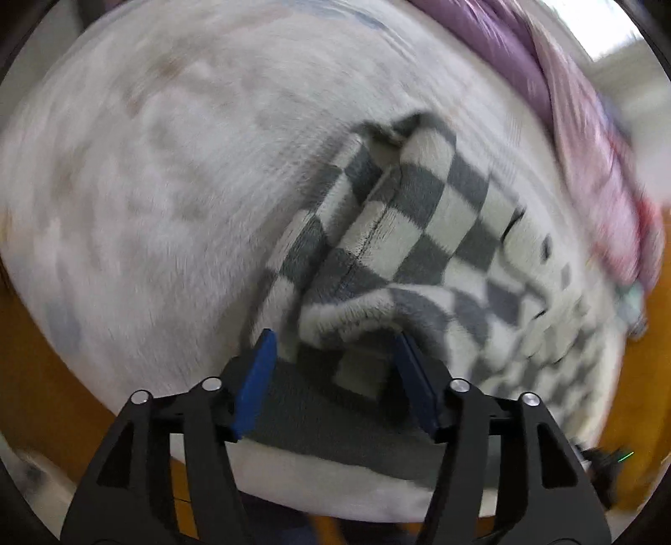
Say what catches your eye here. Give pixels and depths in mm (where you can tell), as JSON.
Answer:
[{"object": "checkered garment", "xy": [403, 235]}, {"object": "pale bed sheet", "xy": [159, 201], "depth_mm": 168}, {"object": "orange-brown floor", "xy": [38, 377]}]

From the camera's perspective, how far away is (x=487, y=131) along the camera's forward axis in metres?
0.34

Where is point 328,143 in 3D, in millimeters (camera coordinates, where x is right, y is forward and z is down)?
(-6, 222, -118)

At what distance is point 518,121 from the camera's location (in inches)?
15.55

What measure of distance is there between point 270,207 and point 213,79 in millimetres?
162

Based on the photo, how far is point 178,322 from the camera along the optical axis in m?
0.17

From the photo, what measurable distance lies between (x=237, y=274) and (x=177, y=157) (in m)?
0.12

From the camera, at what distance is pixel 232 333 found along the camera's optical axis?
179mm

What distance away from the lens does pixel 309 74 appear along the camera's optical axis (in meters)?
0.22

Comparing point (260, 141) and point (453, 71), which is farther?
point (453, 71)

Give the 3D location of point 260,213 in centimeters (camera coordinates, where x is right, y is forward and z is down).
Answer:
(-5.9, 19.7, -4.4)

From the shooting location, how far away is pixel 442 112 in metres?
0.30

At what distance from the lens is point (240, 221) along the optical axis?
0.627 ft

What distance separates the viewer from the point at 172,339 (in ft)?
0.53

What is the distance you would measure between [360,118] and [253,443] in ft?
1.08

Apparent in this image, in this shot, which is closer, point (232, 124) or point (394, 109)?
point (232, 124)

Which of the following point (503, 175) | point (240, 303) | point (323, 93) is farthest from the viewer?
point (503, 175)

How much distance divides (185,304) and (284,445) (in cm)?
14.4
